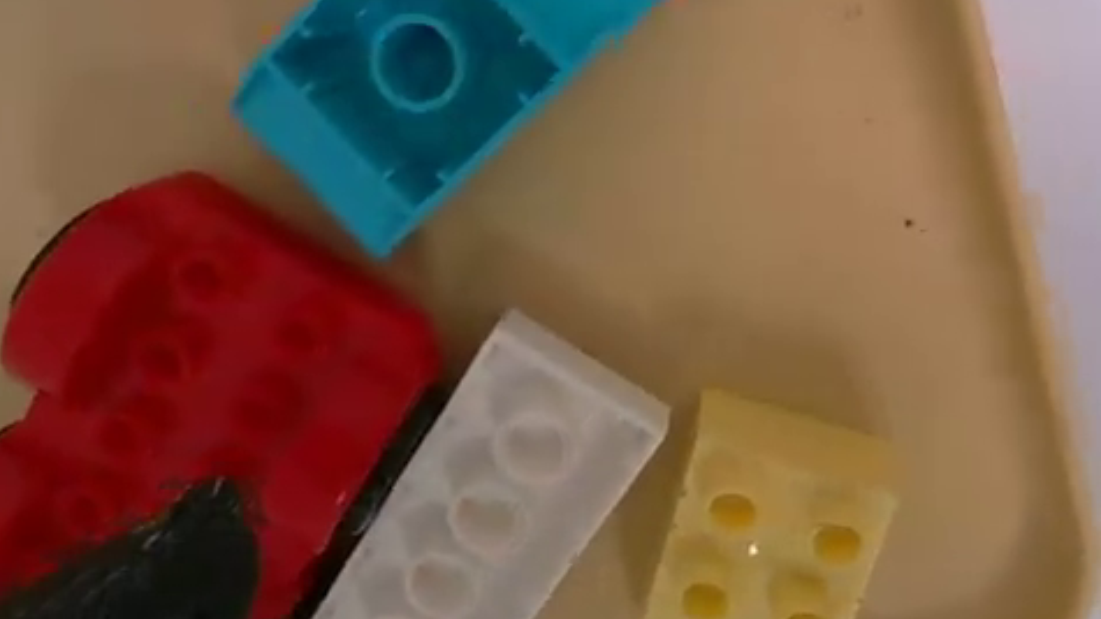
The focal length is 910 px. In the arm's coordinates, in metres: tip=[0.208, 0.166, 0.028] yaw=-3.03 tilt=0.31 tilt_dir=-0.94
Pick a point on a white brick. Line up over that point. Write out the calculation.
White brick: at (455, 552)
Spot straight below the gripper: (732, 337)
Error right in the picture ≈ -0.045 m
Error up in the picture ≈ -0.034 m
Picture right, in the arm's axes = (cos(yaw), sin(yaw)) = (cos(-3.03), sin(-3.03)) = (-0.994, -0.111)
Picture up, in the arm's axes = (-sin(yaw), cos(yaw)) = (0.111, -0.994)
Move = error right · picture right + error up · picture up = -0.045 · (-0.994, -0.111) + (-0.034) · (0.111, -0.994) = (0.041, 0.039) m
Target = tip + move = (0.208, 0.166) + (0.041, 0.039) = (0.249, 0.205) m
Distance to move = √(0.041² + 0.039²) = 0.057 m
Lined up to begin with (within 0.02 m)? 0.057 ≥ 0.02, so no
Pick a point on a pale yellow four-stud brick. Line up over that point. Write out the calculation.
Pale yellow four-stud brick: at (773, 543)
Spot straight below the gripper: (732, 337)
Error right in the picture ≈ 0.008 m
Error up in the picture ≈ -0.027 m
Picture right, in the arm's axes = (cos(yaw), sin(yaw)) = (cos(-3.03), sin(-3.03)) = (-0.994, -0.111)
Picture up, in the arm's axes = (-sin(yaw), cos(yaw)) = (0.111, -0.994)
Move = error right · picture right + error up · picture up = 0.008 · (-0.994, -0.111) + (-0.027) · (0.111, -0.994) = (-0.011, 0.026) m
Target = tip + move = (0.208, 0.166) + (-0.011, 0.026) = (0.197, 0.192) m
Distance to move = √((-0.011)² + 0.026²) = 0.028 m
Lined up to begin with (within 0.02 m)? 0.028 ≥ 0.02, so no
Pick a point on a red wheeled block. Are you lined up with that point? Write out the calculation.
Red wheeled block: at (191, 358)
Spot straight below the gripper: (732, 337)
Error right in the picture ≈ -0.081 m
Error up in the picture ≈ 0.003 m
Picture right, in the arm's axes = (cos(yaw), sin(yaw)) = (cos(-3.03), sin(-3.03)) = (-0.994, -0.111)
Picture up, in the arm's axes = (-sin(yaw), cos(yaw)) = (0.111, -0.994)
Move = error right · picture right + error up · picture up = -0.081 · (-0.994, -0.111) + 0.003 · (0.111, -0.994) = (0.081, 0.006) m
Target = tip + move = (0.208, 0.166) + (0.081, 0.006) = (0.289, 0.172) m
Distance to move = √(0.081² + 0.006²) = 0.081 m
Lined up (within 0.02 m)? 0.081 ≥ 0.02, so no
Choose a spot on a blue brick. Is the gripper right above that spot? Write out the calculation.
Blue brick: at (455, 31)
Spot straight below the gripper: (732, 337)
Error right in the picture ≈ -0.036 m
Error up in the picture ≈ 0.052 m
Picture right, in the arm's axes = (cos(yaw), sin(yaw)) = (cos(-3.03), sin(-3.03)) = (-0.994, -0.111)
Picture up, in the arm's axes = (-sin(yaw), cos(yaw)) = (0.111, -0.994)
Move = error right · picture right + error up · picture up = -0.036 · (-0.994, -0.111) + 0.052 · (0.111, -0.994) = (0.042, -0.048) m
Target = tip + move = (0.208, 0.166) + (0.042, -0.048) = (0.250, 0.118) m
Distance to move = √(0.042² + (-0.048)²) = 0.064 m
Lined up (within 0.02 m)? 0.064 ≥ 0.02, so no
